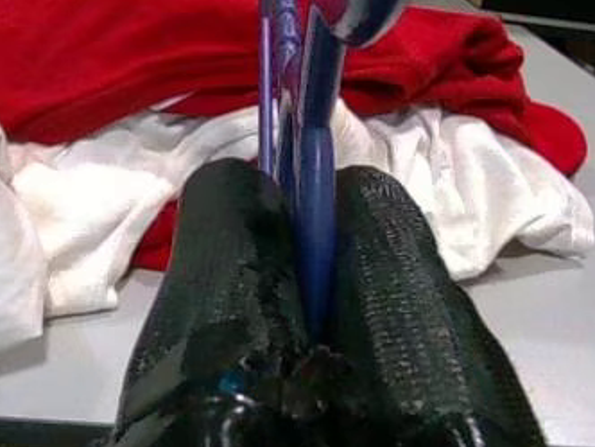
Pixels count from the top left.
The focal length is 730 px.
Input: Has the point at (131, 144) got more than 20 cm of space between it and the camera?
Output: yes
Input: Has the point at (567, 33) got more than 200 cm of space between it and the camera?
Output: no
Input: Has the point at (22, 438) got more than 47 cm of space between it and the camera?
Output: no
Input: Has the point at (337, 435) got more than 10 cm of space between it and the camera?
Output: no
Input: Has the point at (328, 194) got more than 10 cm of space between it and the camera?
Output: no
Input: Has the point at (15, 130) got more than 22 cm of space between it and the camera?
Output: yes
